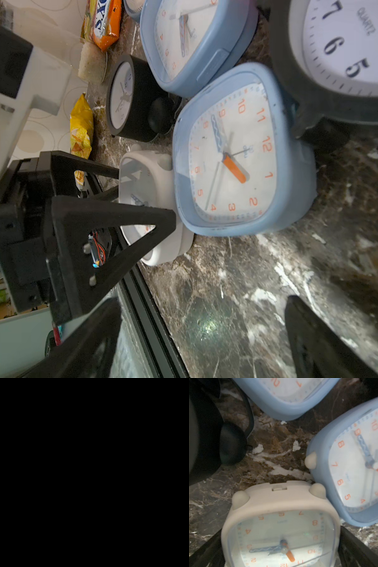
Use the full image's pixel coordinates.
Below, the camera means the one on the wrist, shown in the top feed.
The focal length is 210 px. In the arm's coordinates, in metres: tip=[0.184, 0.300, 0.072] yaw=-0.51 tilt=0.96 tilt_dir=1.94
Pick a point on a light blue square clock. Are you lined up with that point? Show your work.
Light blue square clock: pixel (234, 154)
Going straight down, the gripper lands at: (275, 277)
Error right in the image ≈ -0.010 m
Error up in the image ≈ 0.073 m
Image right, in the arm's axes = (cos(yaw), sin(yaw)) = (cos(-0.51), sin(-0.51)) = (0.873, -0.488)
Image up, in the arm's axes = (-sin(yaw), cos(yaw)) = (0.488, 0.873)
Move = error right × image right + error up × image up = -0.010 × (0.873, -0.488) + 0.073 × (0.488, 0.873) = (0.027, 0.069) m
Target = tip + move = (0.184, 0.300) + (0.027, 0.069) = (0.211, 0.369) m
Length of the move = √(0.027² + 0.069²) = 0.074 m
Lined up (within 0.02 m)? 0.074 ≥ 0.02, so no
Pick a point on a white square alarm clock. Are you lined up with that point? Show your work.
White square alarm clock: pixel (149, 183)
Going straight down, the gripper lands at: (275, 277)
Error right in the image ≈ -0.087 m
Error up in the image ≈ 0.060 m
Image right, in the arm's axes = (cos(yaw), sin(yaw)) = (cos(-0.51), sin(-0.51)) = (0.873, -0.488)
Image up, in the arm's axes = (-sin(yaw), cos(yaw)) = (0.488, 0.873)
Move = error right × image right + error up × image up = -0.087 × (0.873, -0.488) + 0.060 × (0.488, 0.873) = (-0.047, 0.095) m
Target = tip + move = (0.184, 0.300) + (-0.047, 0.095) = (0.137, 0.395) m
Length of the move = √((-0.047)² + 0.095²) = 0.106 m
Lined up (within 0.02 m)? 0.106 ≥ 0.02, so no
